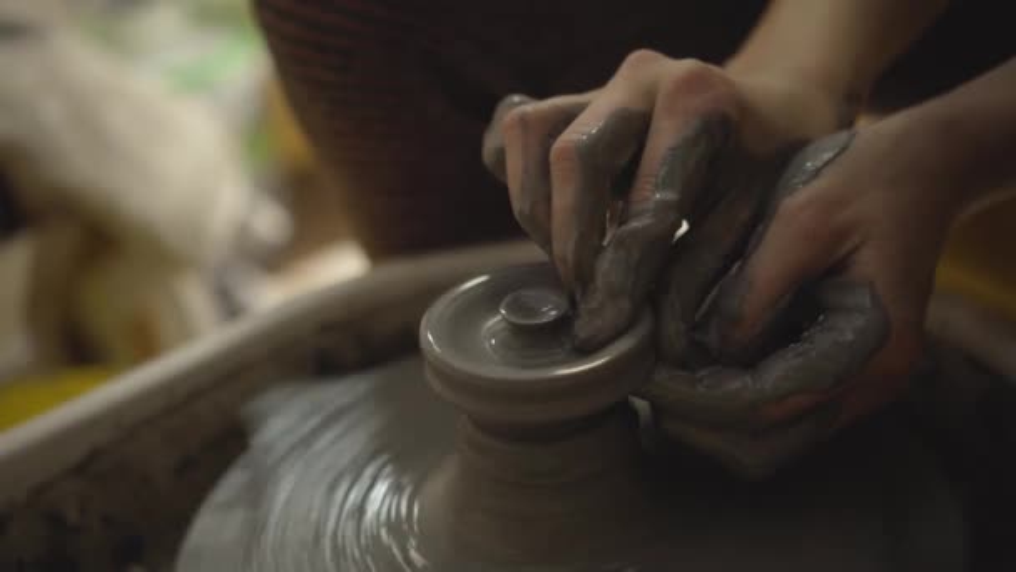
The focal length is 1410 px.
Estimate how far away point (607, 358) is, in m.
0.486
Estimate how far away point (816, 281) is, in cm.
53.1
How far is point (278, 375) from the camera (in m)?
0.701
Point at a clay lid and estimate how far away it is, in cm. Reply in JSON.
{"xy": [525, 352], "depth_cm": 51.0}
